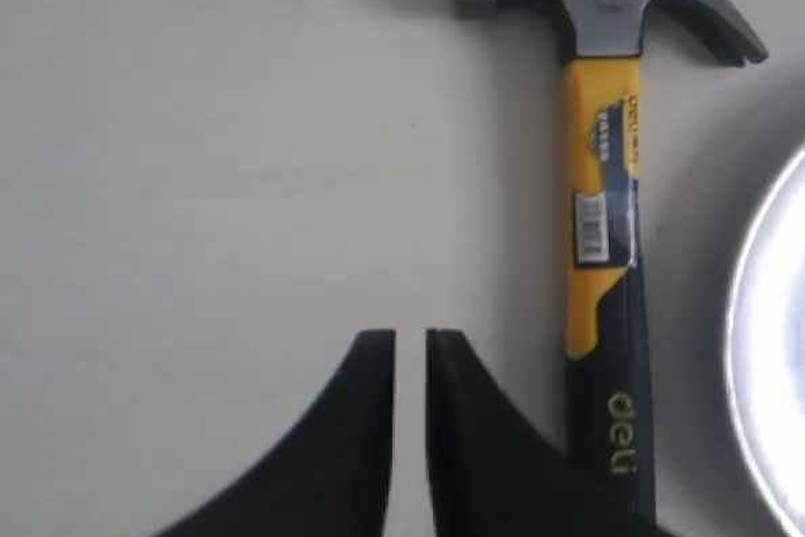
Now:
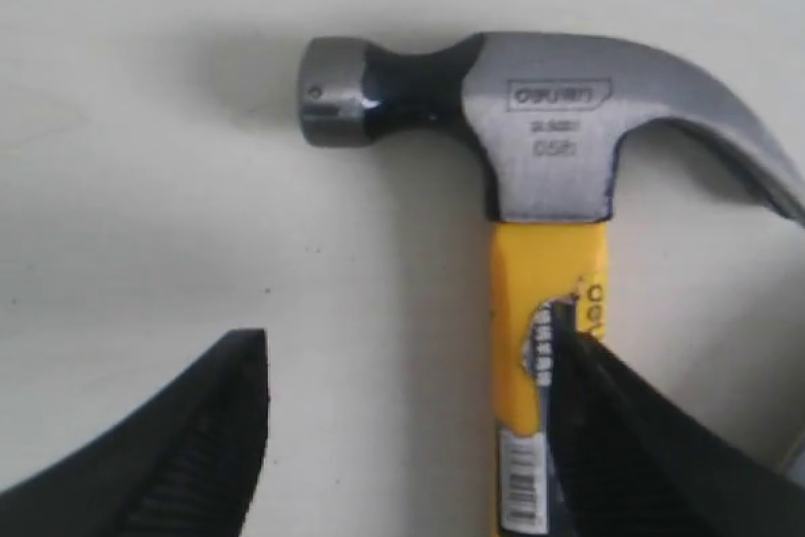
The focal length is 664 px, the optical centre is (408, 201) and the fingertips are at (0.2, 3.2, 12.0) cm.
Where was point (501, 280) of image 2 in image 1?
[577, 93]
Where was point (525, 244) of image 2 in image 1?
[591, 70]
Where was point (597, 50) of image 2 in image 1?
out of view
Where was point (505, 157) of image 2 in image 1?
[580, 15]
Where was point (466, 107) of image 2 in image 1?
out of view
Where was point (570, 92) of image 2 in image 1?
out of view
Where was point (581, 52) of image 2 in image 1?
out of view
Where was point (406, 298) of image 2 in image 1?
[504, 130]
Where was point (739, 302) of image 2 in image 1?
[714, 126]
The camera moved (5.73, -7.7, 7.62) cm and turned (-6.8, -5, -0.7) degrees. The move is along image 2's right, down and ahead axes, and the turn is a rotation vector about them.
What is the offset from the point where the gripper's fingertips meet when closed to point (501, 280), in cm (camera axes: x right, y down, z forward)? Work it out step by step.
Same point in image 1: (577, 93)
Lens distortion: small
With the camera's turn undone = (577, 93) rotated by (6.8, 5, 0.7) degrees = (648, 9)
Parallax in y = 9 - 280 = -271 px
Pixels from centre = 9 - 201 = -192 px
Depth = (focal length * move down - pixels from centre * move ahead) / parallax = (664 * (-7.7) - (-192) * 7.62) / (-271) = (-5112.8 - (-1463.04)) / (-271) = -3649.76 / (-271) = 13.5 cm
Right of the camera = (x - centre x) * depth / focal length = (501 - 408) * 13.5 / 664 = 1.9 cm
Down from the camera = (y - centre y) * depth / focal length = (280 - 201) * 13.5 / 664 = 1.6 cm
From the fingertips = (right, down, depth) - fingertips = (1.9, 1.6, 13.5) - (0.2, 3.2, 12.0) = (1.7, -1.6, 1.5) cm
Between the fingers? no
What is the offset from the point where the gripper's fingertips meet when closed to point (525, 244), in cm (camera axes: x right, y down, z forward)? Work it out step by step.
Same point in image 1: (591, 70)
Lens distortion: small
With the camera's turn undone = (591, 70) rotated by (6.8, 5, 0.7) degrees = (664, -17)
Parallax in y = -17 - 244 = -261 px
Pixels from centre = -17 - 201 = -218 px
Depth = (focal length * move down - pixels from centre * move ahead) / parallax = (664 * (-7.7) - (-218) * 7.62) / (-261) = (-5112.8 - (-1661.16)) / (-261) = -3451.64 / (-261) = 13.2 cm
Right of the camera = (x - centre x) * depth / focal length = (525 - 408) * 13.2 / 664 = 2.3 cm
Down from the camera = (y - centre y) * depth / focal length = (244 - 201) * 13.2 / 664 = 0.9 cm
From the fingertips = (right, down, depth) - fingertips = (2.3, 0.9, 13.2) - (0.2, 3.2, 12.0) = (2.1, -2.3, 1.2) cm
Between the fingers? no
